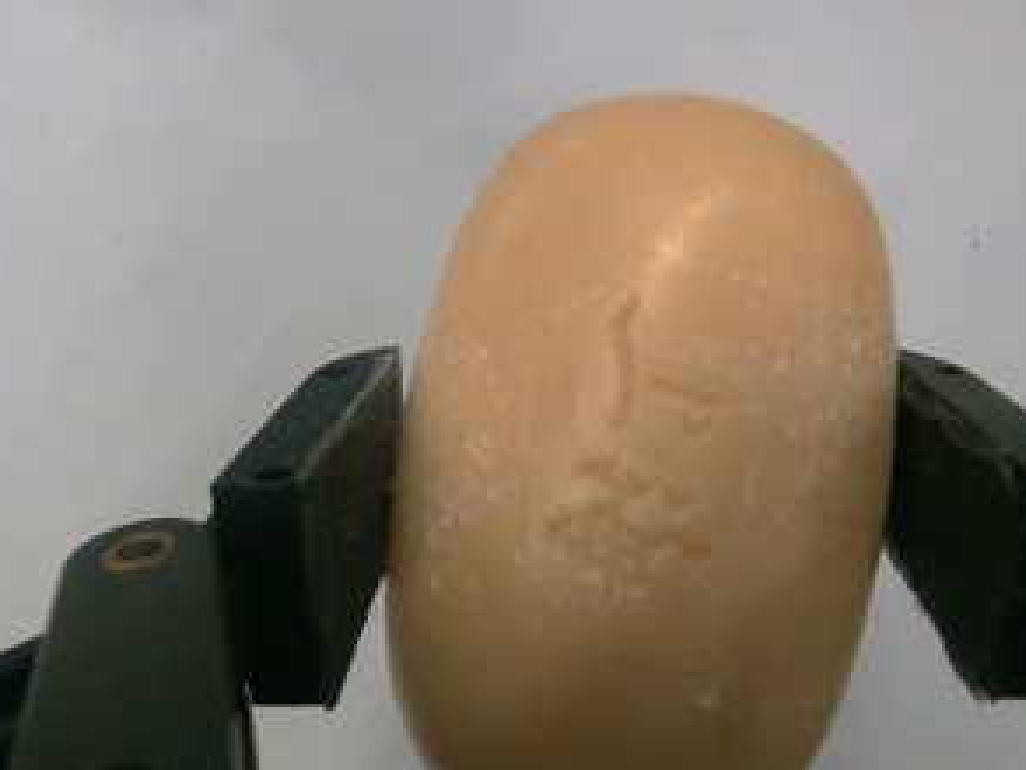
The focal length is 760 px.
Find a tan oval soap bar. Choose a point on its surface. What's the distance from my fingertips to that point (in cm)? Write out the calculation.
Where the fingertips would meet: pixel (618, 387), depth ≈ 10.8 cm
Tan oval soap bar: pixel (649, 439), depth ≈ 7.6 cm
Forward = object depth − fingertip depth = 7.6 − 10.8 = -3.2 cm
Right of the fingertips ≈ 0.2 cm
Down from the fingertips ≈ 0.7 cm
Distance = √(forward² + right² + down²) = √((-3.2)² + 0.2² + 0.7²) = 3.3 cm
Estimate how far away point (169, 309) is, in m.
0.178
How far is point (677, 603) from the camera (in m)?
0.076
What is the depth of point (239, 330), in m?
0.177
